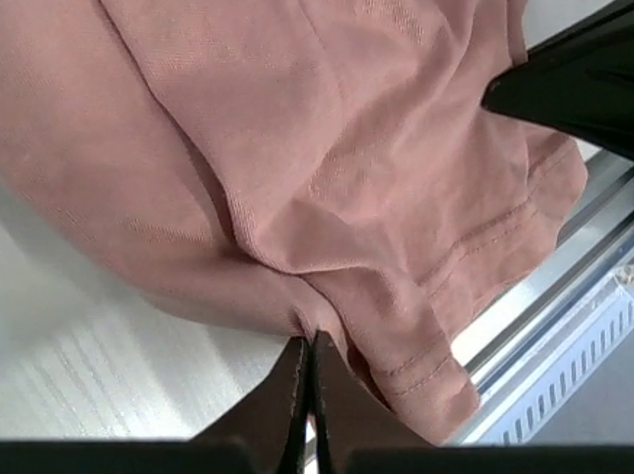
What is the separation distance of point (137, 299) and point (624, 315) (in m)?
0.33

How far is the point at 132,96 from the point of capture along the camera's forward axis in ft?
0.47

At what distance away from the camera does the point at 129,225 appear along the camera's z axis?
0.14 meters

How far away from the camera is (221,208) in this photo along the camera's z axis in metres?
0.15

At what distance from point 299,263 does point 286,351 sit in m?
0.04

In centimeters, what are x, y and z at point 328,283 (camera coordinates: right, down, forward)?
(0.3, 1.4, 16.7)

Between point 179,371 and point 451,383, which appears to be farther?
point 451,383

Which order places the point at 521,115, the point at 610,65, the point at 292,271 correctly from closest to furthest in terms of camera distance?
the point at 292,271 < the point at 610,65 < the point at 521,115

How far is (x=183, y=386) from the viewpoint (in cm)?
17.4

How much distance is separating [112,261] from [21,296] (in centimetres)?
2.4

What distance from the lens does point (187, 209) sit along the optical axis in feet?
0.49

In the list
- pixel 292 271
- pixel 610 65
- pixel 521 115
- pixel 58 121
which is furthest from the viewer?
pixel 521 115

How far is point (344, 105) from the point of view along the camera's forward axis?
0.17 m

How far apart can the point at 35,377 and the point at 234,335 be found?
0.06 metres

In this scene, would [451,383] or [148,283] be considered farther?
[451,383]

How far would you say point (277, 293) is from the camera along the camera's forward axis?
0.511 feet

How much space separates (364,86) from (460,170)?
59mm

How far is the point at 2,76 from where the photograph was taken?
0.405 ft

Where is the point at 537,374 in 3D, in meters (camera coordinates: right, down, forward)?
(0.124, 0.078, 0.312)

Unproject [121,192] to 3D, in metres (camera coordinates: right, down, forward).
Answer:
(-0.049, -0.011, 0.140)

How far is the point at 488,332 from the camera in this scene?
0.903ft

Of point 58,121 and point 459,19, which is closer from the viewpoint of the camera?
point 58,121

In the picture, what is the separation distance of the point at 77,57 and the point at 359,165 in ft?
0.28
